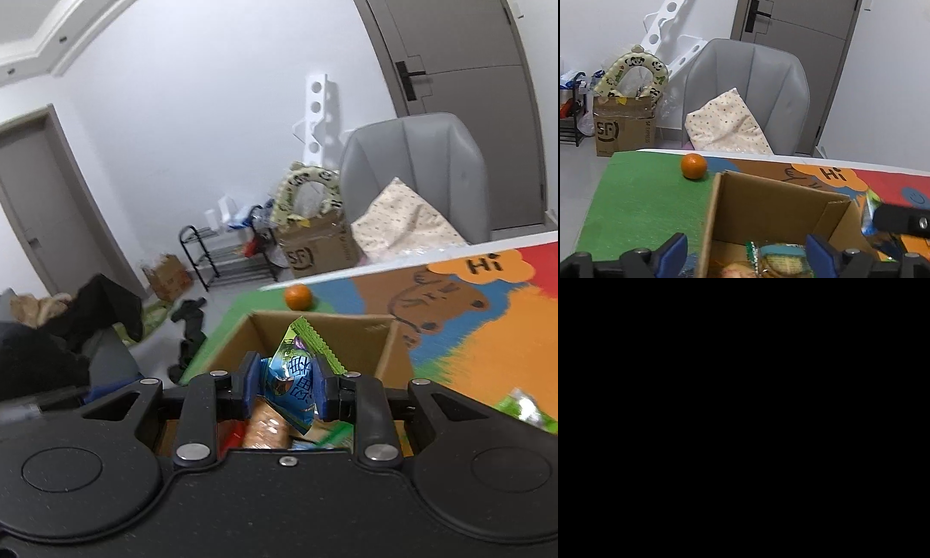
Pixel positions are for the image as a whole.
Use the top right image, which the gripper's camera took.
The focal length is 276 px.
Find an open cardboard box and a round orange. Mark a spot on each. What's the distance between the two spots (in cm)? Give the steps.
Open cardboard box: at (776, 199), depth ≈ 29.9 cm
Round orange: at (694, 166), depth ≈ 43.3 cm
Gap across the image ≈ 12.3 cm
Depth gap = 43.3 - 29.9 = 13.4 cm
Total distance = sqrt(gap across the image^2 + depth gap^2) = sqrt(12.3^2 + 13.4^2) = 18.2 cm
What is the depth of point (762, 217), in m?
0.31
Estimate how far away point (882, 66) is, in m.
1.49
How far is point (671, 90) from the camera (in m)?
1.76
